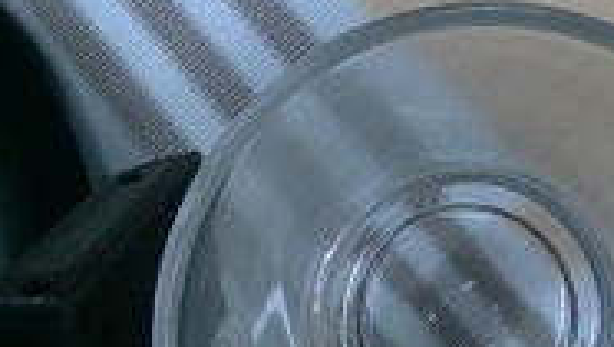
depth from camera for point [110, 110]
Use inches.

From the lens, point [110, 110] is about 8.3in away.

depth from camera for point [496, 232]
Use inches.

From the lens, point [496, 232] is about 5.7in away.

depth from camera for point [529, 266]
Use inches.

From the lens, point [529, 266] is about 5.5in away.

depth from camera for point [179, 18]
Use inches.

From the lens, point [179, 18] is about 8.3in away.

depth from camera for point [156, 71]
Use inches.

From the lens, point [156, 71] is about 8.3in away.

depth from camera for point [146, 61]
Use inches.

From the lens, point [146, 61] is about 8.3in away.

